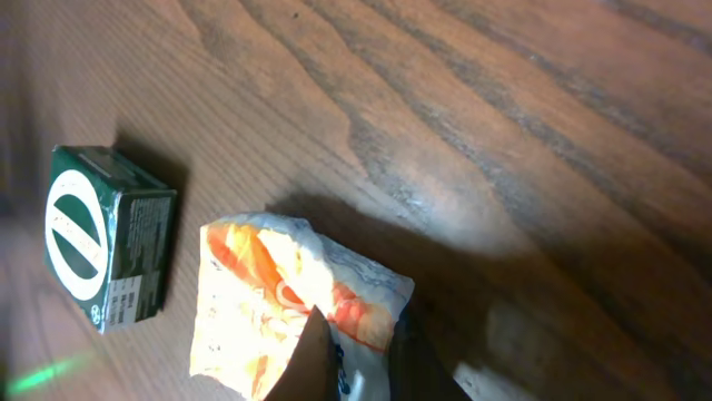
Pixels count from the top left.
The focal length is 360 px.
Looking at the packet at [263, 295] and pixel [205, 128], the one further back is pixel [205, 128].
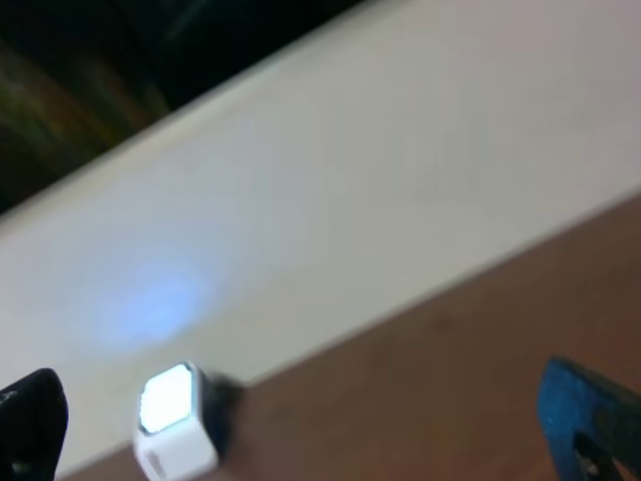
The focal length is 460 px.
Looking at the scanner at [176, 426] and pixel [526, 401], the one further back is the scanner at [176, 426].
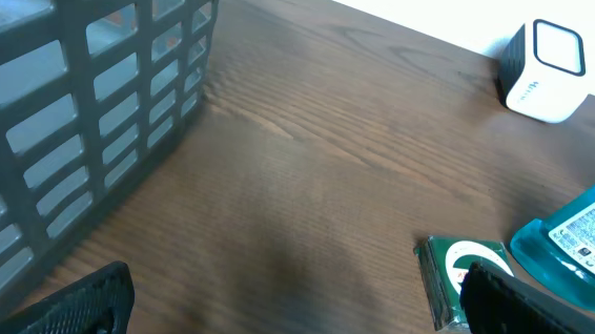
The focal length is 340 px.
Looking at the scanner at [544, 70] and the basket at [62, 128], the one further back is the scanner.
